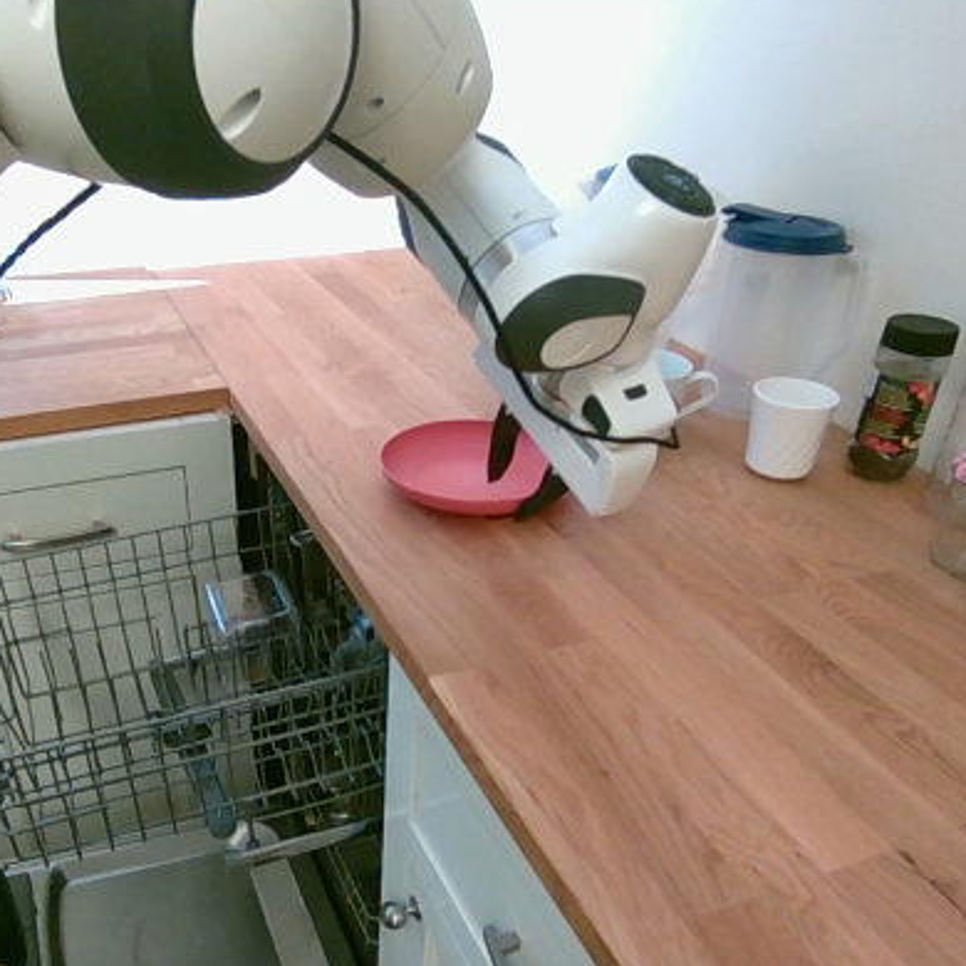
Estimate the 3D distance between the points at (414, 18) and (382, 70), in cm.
2.3
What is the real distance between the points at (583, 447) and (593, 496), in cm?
4.1
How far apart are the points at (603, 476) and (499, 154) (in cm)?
25.1
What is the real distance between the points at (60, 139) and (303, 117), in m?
0.08
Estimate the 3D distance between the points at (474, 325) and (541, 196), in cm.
9.7
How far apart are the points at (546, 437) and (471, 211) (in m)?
0.23
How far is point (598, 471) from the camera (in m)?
0.77
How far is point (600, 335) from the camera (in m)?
0.65
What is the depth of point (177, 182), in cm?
30.1
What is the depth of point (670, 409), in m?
0.74
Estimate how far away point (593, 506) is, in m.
0.78
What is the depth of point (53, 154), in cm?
33.2
